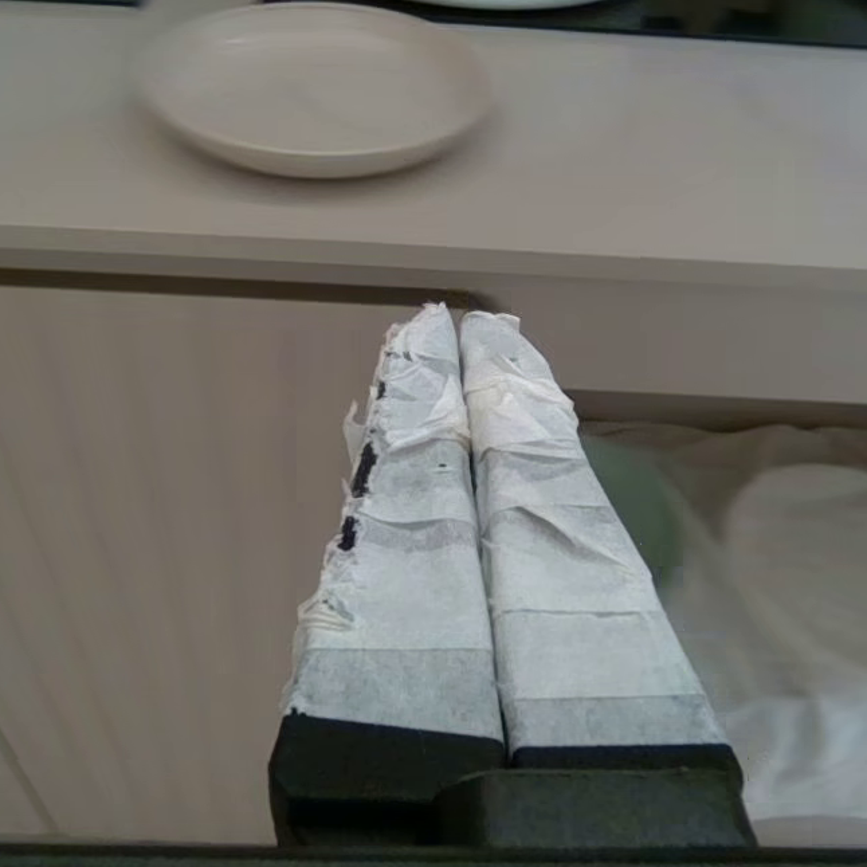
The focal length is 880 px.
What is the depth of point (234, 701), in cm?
75.8
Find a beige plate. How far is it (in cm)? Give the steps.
Pixel: (313, 90)
Opposite edges: (141, 90), (489, 90)
Apparent size = 489 − 141 = 348 px
True size ≈ 19.5 cm
Distance = focal length × true size ÷ apparent size = 880 × 19.5 ÷ 348 = 49.3 cm
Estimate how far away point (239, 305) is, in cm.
45.3
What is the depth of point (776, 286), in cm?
44.4
